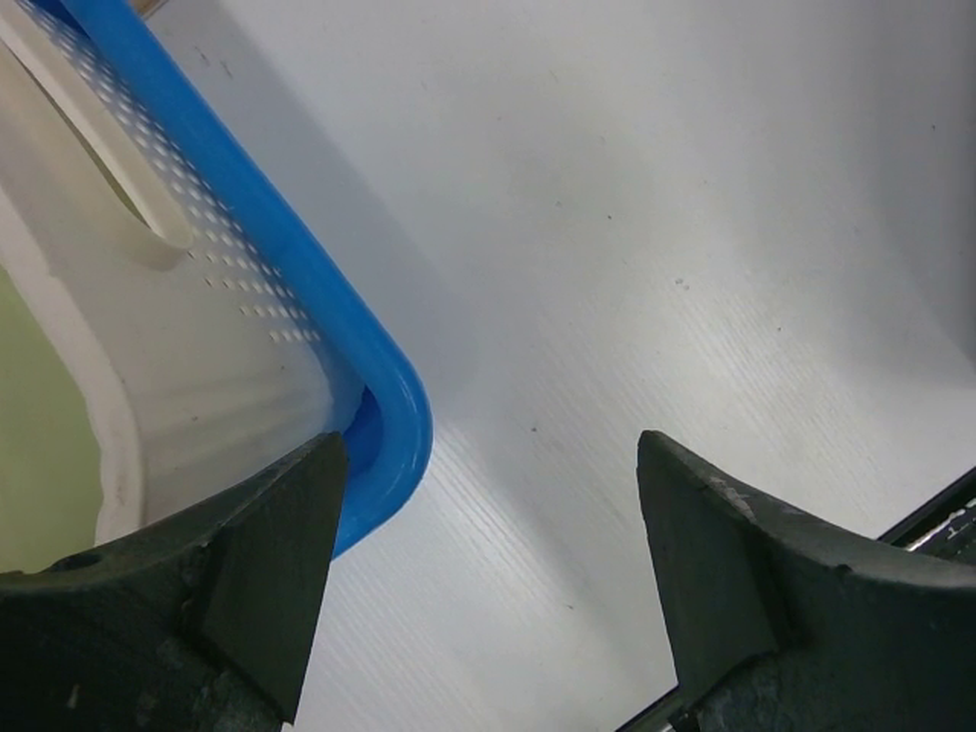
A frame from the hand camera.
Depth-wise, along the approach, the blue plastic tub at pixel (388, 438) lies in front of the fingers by 41 millimeters.
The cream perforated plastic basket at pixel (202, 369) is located 77 millimeters from the end effector's fingertips.
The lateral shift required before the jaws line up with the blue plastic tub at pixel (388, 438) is 38 millimeters left.
